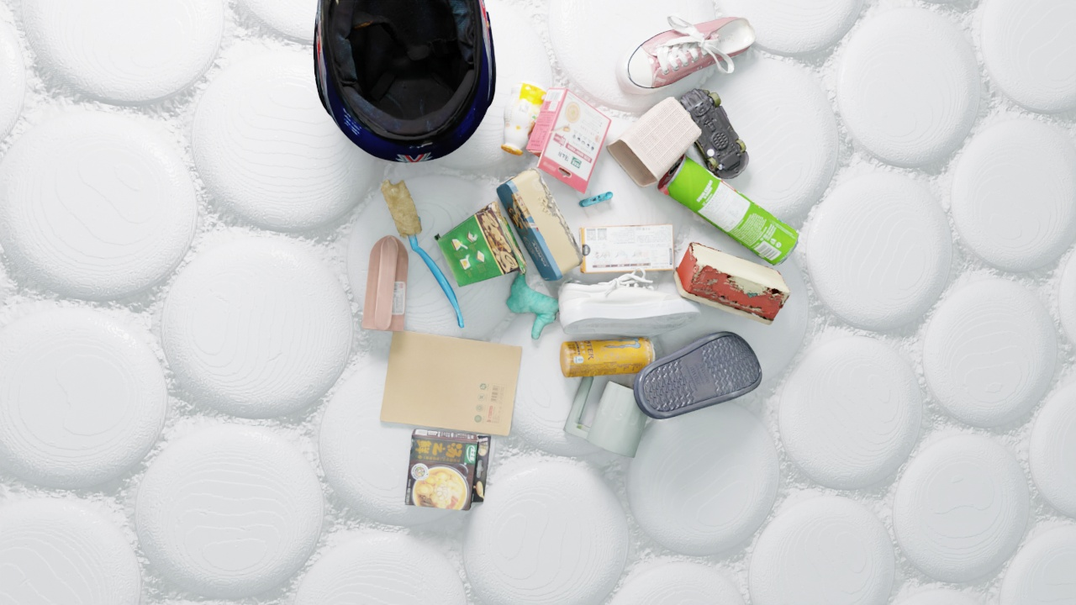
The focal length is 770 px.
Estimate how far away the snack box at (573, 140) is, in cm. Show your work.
Opposite edges: (582, 99), (553, 177)
True span parallel to the image plane ≈ 12.8 cm
Span in pixels = √((582 − 553)² + (177 − 99)²) = 83 px
Distance from the camera = focal length × true span / span in pixels = 770 × 12.8 / 83 = 118.7 cm
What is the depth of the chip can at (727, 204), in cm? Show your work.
Opposite edges: (668, 170), (792, 251)
True span parallel to the image plane ≈ 23.9 cm
Span in pixels = √((792 − 668)² + (251 − 170)²) = 148 px
Distance from the camera = focal length × true span / span in pixels = 770 × 23.9 / 148 = 124.3 cm
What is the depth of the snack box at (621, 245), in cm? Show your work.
Opposite edges: (581, 249), (674, 247)
True span parallel to the image plane ≈ 15.0 cm
Span in pixels = √((674 − 581)² + (249 − 247)²) = 93 px
Distance from the camera = focal length × true span / span in pixels = 770 × 15.0 / 93 = 124.2 cm
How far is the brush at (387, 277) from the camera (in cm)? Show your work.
Opposite edges: (390, 235), (382, 331)
True span parallel to the image plane ≈ 14.5 cm
Span in pixels = √((390 − 382)² + (331 − 235)²) = 96 px
Distance from the camera = focal length × true span / span in pixels = 770 × 14.5 / 96 = 116.3 cm
